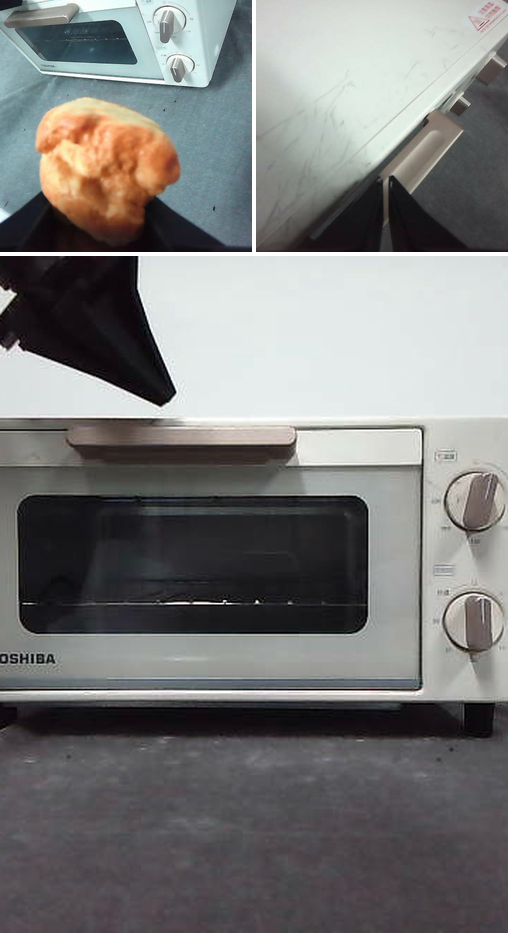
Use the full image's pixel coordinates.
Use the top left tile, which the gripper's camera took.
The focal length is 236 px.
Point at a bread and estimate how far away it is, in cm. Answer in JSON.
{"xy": [104, 165], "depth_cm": 7.6}
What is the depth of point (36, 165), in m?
0.458
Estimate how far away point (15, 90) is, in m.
0.612
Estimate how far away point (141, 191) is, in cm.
8.0
